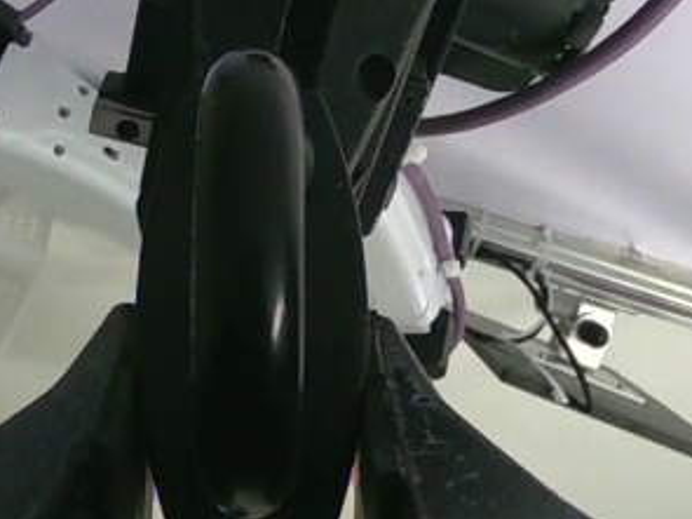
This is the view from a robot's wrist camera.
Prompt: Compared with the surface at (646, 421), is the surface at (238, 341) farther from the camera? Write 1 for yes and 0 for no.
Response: 0

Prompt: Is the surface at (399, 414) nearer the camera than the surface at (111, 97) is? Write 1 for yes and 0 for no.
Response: 1

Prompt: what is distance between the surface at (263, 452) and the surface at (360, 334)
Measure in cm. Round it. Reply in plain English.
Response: It's about 2 centimeters.

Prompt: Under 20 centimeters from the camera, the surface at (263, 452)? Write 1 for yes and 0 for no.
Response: 1

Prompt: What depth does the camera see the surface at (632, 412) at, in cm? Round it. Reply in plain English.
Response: Maybe 80 centimeters.

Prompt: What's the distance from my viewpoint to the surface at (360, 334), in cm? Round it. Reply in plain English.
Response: About 12 centimeters.

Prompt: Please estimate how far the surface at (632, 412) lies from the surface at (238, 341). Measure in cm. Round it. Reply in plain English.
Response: Roughly 74 centimeters in a straight line.

